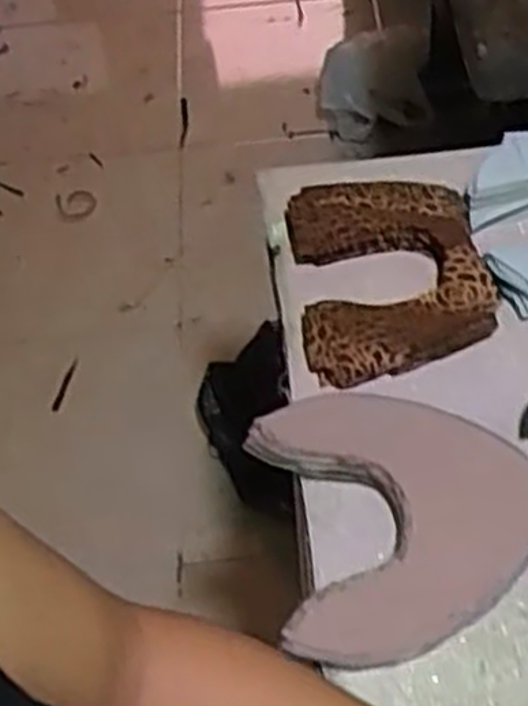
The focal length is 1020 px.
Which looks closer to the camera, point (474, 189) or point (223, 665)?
point (223, 665)

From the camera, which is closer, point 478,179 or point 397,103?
point 478,179

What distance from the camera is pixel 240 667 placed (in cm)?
39.3

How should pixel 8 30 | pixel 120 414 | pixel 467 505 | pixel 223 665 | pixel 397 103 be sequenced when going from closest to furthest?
1. pixel 223 665
2. pixel 467 505
3. pixel 120 414
4. pixel 397 103
5. pixel 8 30

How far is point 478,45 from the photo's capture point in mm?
912

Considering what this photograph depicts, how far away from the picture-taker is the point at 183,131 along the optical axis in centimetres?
209.8

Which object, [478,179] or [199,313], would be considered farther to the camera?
[199,313]

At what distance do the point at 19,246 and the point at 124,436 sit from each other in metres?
0.50

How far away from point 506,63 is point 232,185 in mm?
974

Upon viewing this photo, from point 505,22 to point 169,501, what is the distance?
0.88 m

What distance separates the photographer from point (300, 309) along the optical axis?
0.74m

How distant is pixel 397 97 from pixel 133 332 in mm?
644

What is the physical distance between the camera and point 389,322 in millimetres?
713

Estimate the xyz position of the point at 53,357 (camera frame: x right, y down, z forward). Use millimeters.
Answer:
(-349, 6, 1717)

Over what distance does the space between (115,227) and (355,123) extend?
48.9cm

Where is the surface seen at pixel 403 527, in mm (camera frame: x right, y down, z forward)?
(85, 107, 630)

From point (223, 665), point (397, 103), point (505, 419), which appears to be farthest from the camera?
point (397, 103)

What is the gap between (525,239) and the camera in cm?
76.3

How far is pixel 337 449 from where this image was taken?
2.162 ft

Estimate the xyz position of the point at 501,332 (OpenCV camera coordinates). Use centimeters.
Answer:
(16.8, -1.5, 71.9)

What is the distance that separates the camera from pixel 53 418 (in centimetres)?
162.1

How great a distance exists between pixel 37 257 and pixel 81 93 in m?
0.44

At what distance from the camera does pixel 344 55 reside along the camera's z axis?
1.83 m
